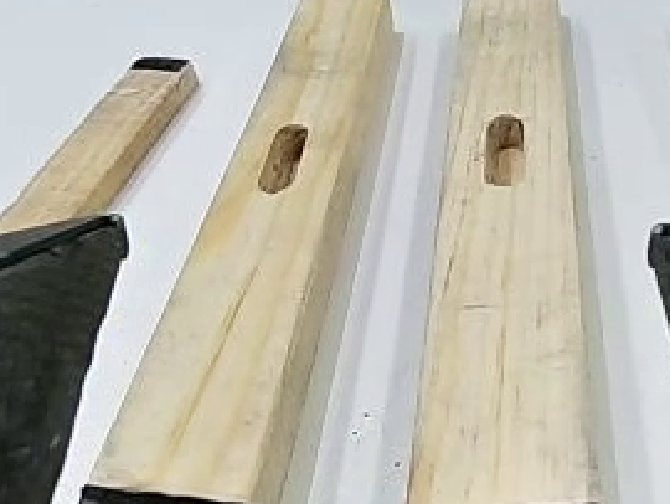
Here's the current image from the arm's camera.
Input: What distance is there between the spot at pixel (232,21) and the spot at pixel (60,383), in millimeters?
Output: Approx. 271 millimeters.
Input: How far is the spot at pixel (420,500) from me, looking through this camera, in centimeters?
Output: Approx. 14.3 centimeters.
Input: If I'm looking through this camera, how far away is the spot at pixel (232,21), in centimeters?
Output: Approx. 33.1 centimeters.
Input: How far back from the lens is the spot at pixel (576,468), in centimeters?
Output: Approx. 13.8 centimeters.
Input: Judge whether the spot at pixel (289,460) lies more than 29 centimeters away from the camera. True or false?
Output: False.
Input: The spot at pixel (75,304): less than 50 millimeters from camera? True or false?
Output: False.
